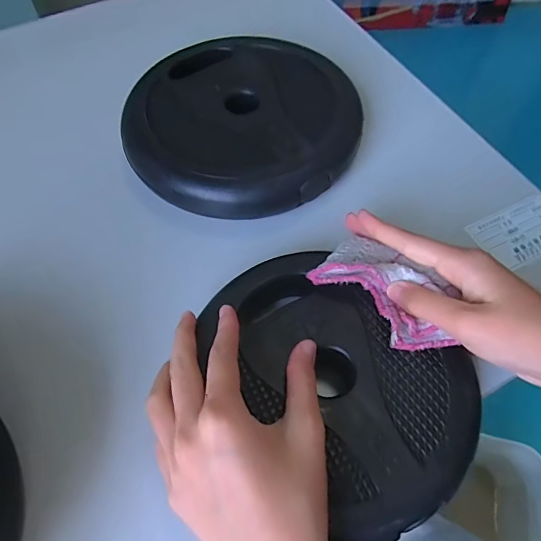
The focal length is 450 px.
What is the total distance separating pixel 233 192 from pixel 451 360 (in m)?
0.19

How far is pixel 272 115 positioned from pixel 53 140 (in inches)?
10.02

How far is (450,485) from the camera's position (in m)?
0.24

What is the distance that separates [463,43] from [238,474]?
2.20m

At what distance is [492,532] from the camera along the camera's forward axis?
0.89 metres

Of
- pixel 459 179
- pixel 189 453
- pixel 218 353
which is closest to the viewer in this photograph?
pixel 189 453

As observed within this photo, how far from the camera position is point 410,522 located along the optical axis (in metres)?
0.23

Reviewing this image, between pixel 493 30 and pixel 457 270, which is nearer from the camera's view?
pixel 457 270

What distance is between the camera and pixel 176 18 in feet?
1.71

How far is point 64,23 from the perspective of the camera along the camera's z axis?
1.541ft

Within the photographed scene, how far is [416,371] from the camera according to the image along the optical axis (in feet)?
0.88

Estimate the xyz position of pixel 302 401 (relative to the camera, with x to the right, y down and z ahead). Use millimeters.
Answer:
(17, 69, 237)

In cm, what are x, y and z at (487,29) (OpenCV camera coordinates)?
(91.7, -101.5, 187.9)

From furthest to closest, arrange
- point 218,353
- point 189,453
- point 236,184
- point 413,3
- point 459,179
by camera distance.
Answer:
point 413,3, point 459,179, point 236,184, point 218,353, point 189,453

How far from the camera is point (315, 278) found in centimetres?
29.1

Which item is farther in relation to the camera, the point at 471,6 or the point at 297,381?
the point at 471,6

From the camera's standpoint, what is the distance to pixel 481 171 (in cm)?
39.5

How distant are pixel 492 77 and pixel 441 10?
0.44 meters

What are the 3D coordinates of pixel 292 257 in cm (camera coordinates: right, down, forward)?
(1.6, -0.9, 31.2)

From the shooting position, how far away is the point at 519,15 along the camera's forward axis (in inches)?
71.67

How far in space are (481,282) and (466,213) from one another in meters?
0.14

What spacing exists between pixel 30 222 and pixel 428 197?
39.6 centimetres
